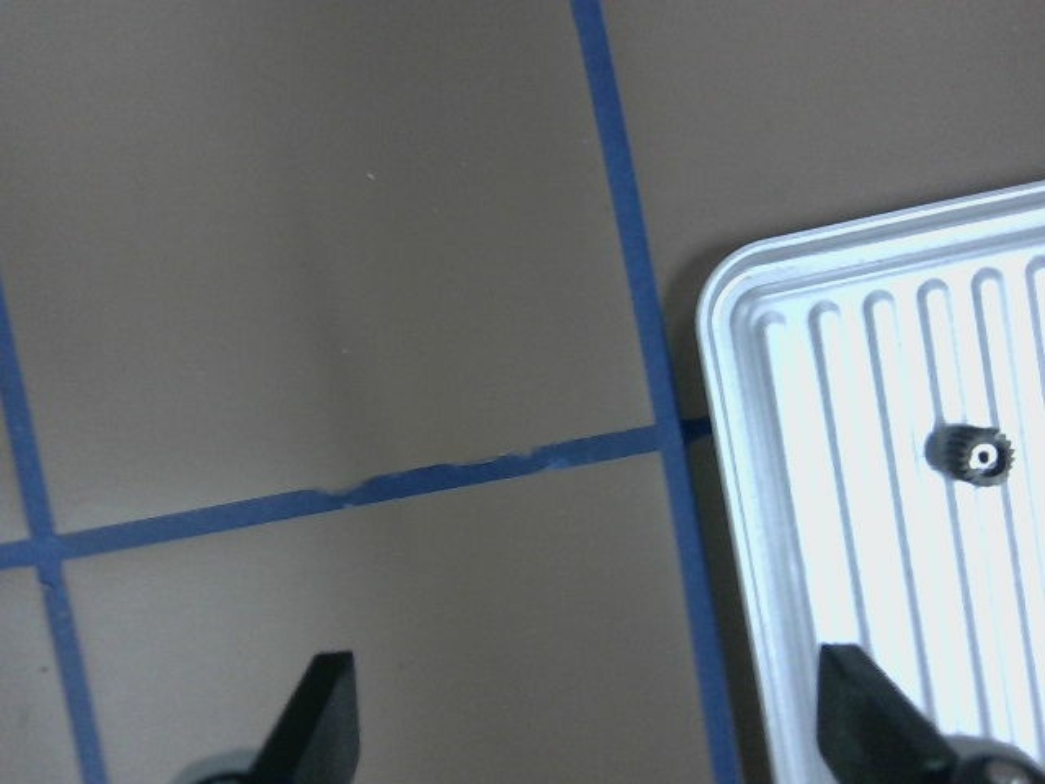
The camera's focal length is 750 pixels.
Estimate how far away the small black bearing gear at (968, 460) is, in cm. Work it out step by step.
True span ≈ 2.0 cm
Edges: (966, 481), (972, 427)
Span in the image = √((972 − 966)² + (481 − 427)²) = 54 px
Depth = focal length × true span / span in the image = 750 × 2.0 / 54 = 27.8 cm
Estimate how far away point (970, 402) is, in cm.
28.0
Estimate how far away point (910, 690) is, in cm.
28.6
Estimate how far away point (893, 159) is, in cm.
27.8
